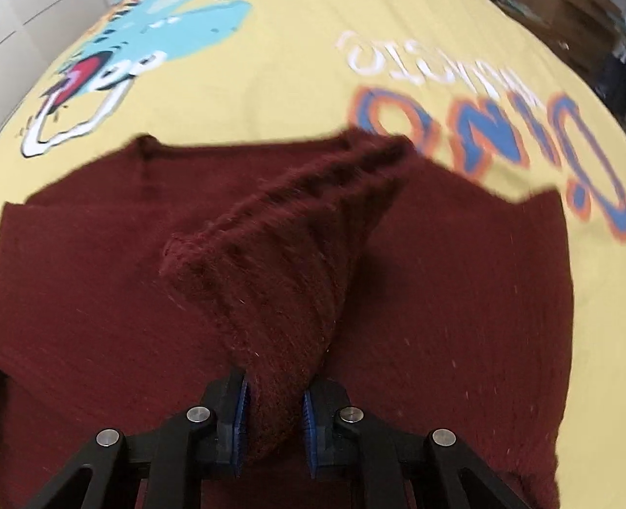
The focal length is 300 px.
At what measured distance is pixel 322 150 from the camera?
0.21 metres

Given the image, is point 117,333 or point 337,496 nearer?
point 337,496

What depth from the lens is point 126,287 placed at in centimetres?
16.9

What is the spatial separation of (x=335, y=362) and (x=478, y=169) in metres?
0.18

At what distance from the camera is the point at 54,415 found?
5.15 inches

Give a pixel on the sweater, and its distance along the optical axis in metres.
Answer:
[88, 295], 0.167 metres

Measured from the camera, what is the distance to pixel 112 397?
5.50 inches

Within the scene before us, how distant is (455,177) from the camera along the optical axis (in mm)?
189

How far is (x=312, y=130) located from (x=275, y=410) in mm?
203

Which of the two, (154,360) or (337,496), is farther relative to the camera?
(154,360)

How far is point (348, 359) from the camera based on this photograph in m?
0.14

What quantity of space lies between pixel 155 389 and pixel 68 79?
2.191 ft

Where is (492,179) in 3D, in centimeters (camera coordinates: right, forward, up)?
(14.2, 20.2, 6.1)

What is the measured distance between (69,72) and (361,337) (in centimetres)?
77.6

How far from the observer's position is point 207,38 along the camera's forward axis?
351 millimetres

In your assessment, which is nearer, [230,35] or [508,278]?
[508,278]

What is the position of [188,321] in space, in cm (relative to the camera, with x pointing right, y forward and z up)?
(-7.1, 15.8, -3.8)

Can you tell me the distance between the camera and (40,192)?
8.30 inches
